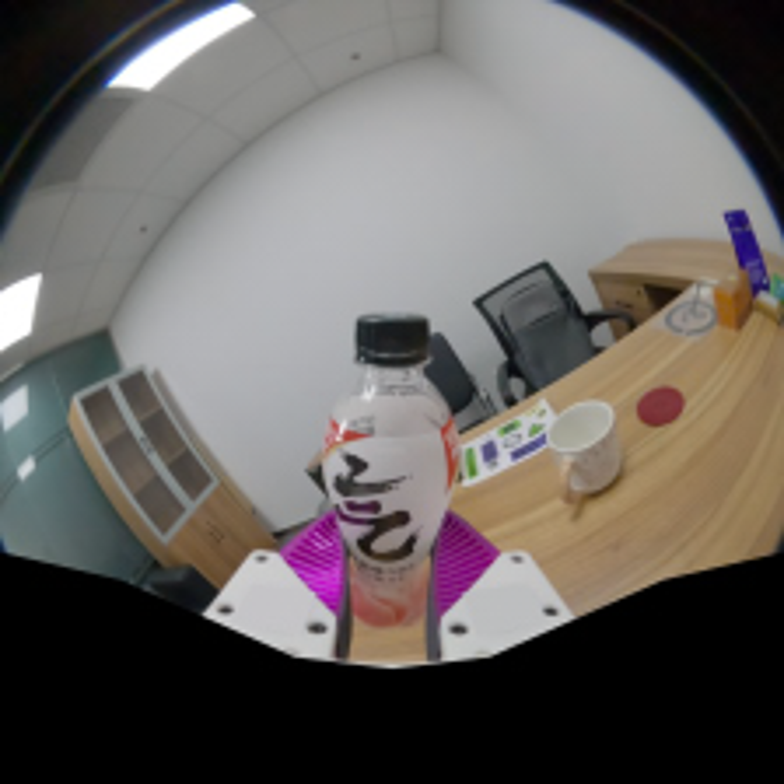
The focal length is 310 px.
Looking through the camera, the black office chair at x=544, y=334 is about 1.074 m away.
